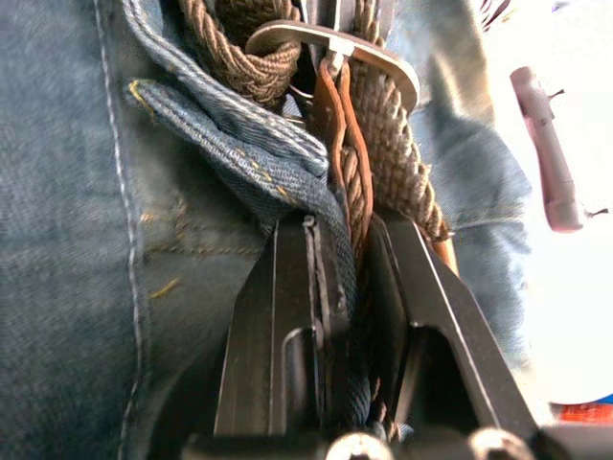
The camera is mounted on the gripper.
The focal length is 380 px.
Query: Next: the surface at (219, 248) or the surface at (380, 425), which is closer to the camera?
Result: the surface at (380, 425)
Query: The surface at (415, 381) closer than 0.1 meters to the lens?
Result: Yes.
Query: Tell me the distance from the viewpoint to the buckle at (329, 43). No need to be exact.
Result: Depth: 0.09 meters.
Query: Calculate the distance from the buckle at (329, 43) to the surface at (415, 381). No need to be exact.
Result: ~0.07 meters
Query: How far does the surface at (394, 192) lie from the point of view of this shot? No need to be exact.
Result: Maybe 0.09 meters.
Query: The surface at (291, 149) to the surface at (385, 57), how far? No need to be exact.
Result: My estimate is 0.03 meters.
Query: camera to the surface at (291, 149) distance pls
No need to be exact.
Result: 0.08 meters or so.
